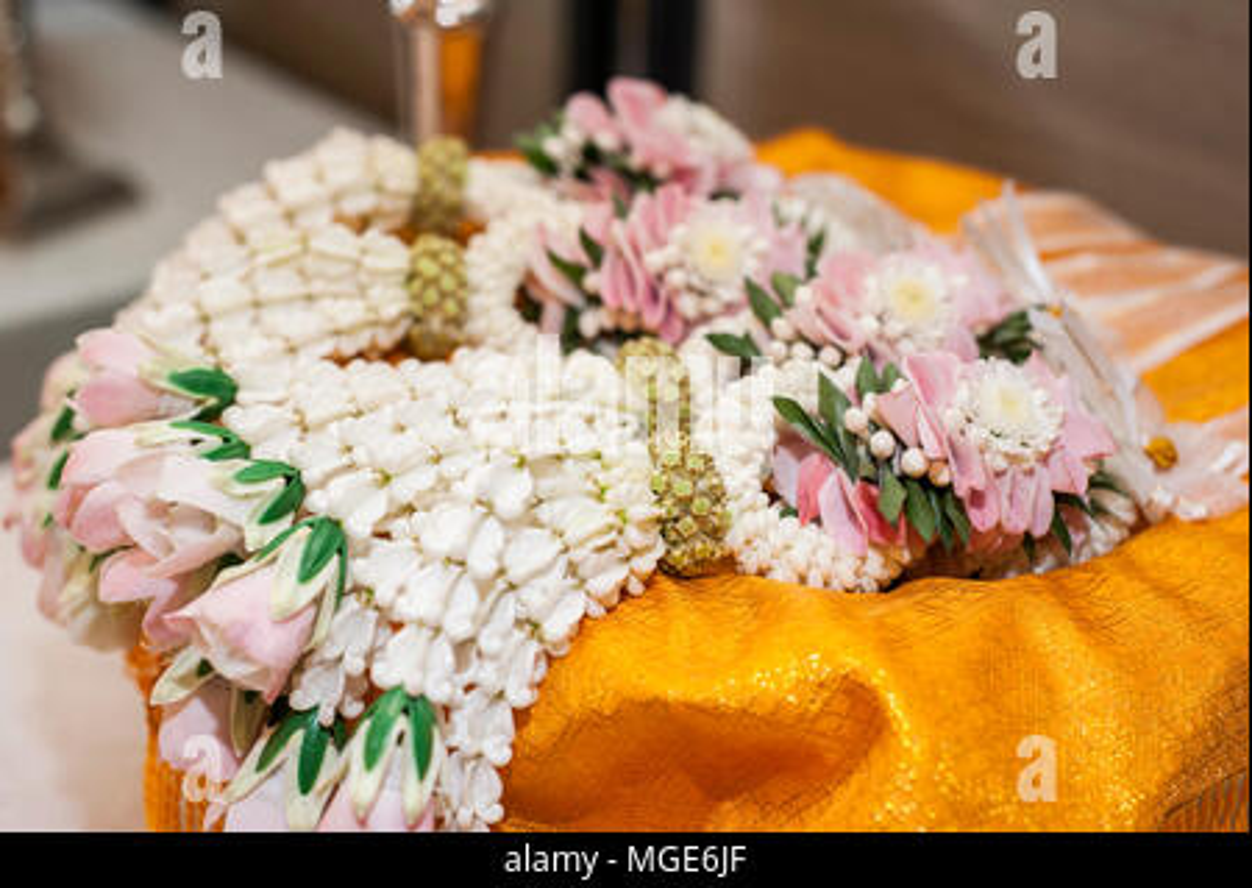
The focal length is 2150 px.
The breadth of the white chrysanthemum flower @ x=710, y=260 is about 3.0 cm.
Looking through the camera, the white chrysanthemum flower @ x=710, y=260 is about 60.4 cm away.
